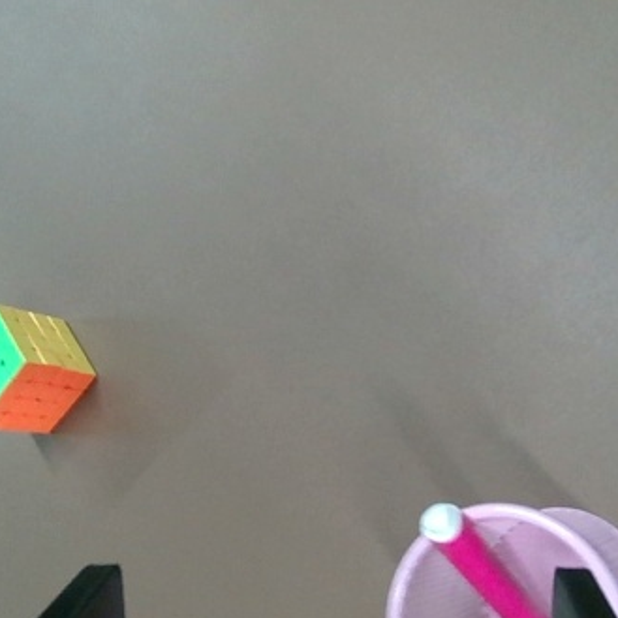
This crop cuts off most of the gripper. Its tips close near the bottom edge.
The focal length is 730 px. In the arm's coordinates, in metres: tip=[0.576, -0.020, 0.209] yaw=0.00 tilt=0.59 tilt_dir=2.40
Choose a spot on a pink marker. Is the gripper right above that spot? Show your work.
Pink marker: at (448, 526)
Spot straight below the gripper: (513, 586)
Error right in the picture: about -0.012 m
Error up in the picture: about 0.022 m
Picture right, in the arm's axes = (cos(yaw), sin(yaw)) = (cos(0.00), sin(0.00)) = (1.000, 0.000)
Picture up, in the arm's axes = (-sin(yaw), cos(yaw)) = (0.000, 1.000)
Move = error right * picture right + error up * picture up = -0.012 * (1.000, 0.000) + 0.022 * (0.000, 1.000) = (-0.012, 0.022) m
New position = tip + move = (0.576, -0.020) + (-0.012, 0.022) = (0.564, 0.002) m
Distance to move = sqrt((-0.012)^2 + 0.022^2) = 0.025 m
Lined up (within 0.02 m)? 0.025 >= 0.02, so no
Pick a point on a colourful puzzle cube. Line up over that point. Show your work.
Colourful puzzle cube: at (17, 370)
Spot straight below the gripper: (513, 586)
Error right in the picture: about -0.315 m
Error up in the picture: about 0.127 m
Picture right, in the arm's axes = (cos(yaw), sin(yaw)) = (cos(0.00), sin(0.00)) = (1.000, 0.000)
Picture up, in the arm's axes = (-sin(yaw), cos(yaw)) = (0.000, 1.000)
Move = error right * picture right + error up * picture up = -0.315 * (1.000, 0.000) + 0.127 * (0.000, 1.000) = (-0.315, 0.127) m
New position = tip + move = (0.576, -0.020) + (-0.315, 0.127) = (0.261, 0.107) m
Distance to move = sqrt((-0.315)^2 + 0.127^2) = 0.340 m
Lined up to begin with (within 0.02 m)? 0.340 >= 0.02, so no
